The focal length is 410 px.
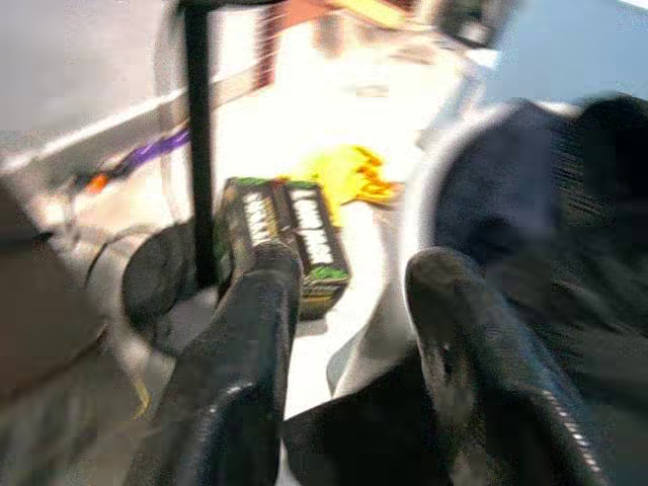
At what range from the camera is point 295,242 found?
2.405ft

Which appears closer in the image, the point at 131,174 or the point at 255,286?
the point at 255,286

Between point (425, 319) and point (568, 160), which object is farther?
point (568, 160)

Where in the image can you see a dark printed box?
[284, 238]

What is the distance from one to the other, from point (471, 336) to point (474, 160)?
0.206 metres

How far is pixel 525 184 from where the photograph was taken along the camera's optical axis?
0.235 metres

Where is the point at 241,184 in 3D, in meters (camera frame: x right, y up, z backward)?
(-0.162, 0.112, -0.765)

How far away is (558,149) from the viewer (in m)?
0.253

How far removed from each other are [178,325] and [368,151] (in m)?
0.644

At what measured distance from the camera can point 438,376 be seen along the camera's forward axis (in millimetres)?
79

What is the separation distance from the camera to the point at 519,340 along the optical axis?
0.062 metres

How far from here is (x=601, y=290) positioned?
0.188 meters

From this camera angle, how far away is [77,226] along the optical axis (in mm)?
846

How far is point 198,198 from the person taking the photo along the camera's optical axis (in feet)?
2.065

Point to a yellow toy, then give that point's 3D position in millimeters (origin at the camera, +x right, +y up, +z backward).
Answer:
(349, 173), at (57, 182, -1045)

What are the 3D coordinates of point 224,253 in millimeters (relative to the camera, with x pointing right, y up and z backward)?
(-194, -17, -764)

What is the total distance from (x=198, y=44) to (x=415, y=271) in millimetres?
451

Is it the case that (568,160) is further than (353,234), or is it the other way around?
(353,234)
